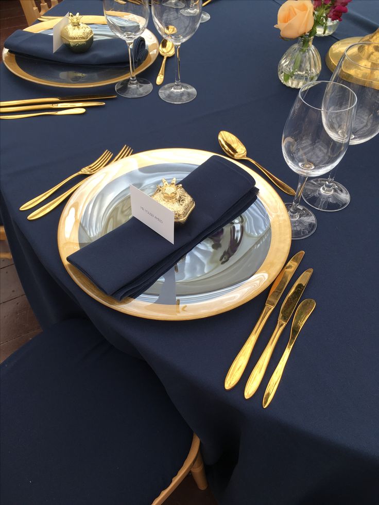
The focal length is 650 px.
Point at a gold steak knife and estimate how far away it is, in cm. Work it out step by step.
Position in the image: (262, 320)
Endpoints: (226, 388), (300, 250)
Size in pixels = sqrt((300 - 226)**2 + (388 - 250)**2) = 157 px
Real size ~ 20.1 cm
Distance from the camera = focal length * real size / size in pixels = 650 * 20.1 / 157 = 83.2 cm
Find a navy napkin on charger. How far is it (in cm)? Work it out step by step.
Position in the image: (153, 251)
Endpoints: (93, 281), (251, 176)
Size in pixels = sqrt((251 - 93)**2 + (281 - 176)**2) = 190 px
Real size ~ 25.5 cm
Distance from the camera = focal length * real size / size in pixels = 650 * 25.5 / 190 = 87.2 cm
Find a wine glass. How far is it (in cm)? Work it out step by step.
Position in the image: (315, 141)
Endpoints: (292, 238), (329, 82)
Size in pixels = sqrt((329 - 292)**2 + (238 - 82)**2) = 160 px
Real size ~ 21.7 cm
Distance from the camera = focal length * real size / size in pixels = 650 * 21.7 / 160 = 88.2 cm
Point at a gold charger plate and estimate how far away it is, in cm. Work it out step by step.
Position in the image: (191, 286)
Endpoints: (64, 208), (282, 266)
Size in pixels = sqrt((282 - 64)**2 + (266 - 208)**2) = 226 px
Real size ~ 31.1 cm
Distance from the camera = focal length * real size / size in pixels = 650 * 31.1 / 226 = 89.4 cm
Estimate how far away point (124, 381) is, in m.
1.026
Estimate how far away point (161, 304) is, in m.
0.825
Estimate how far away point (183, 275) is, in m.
0.860
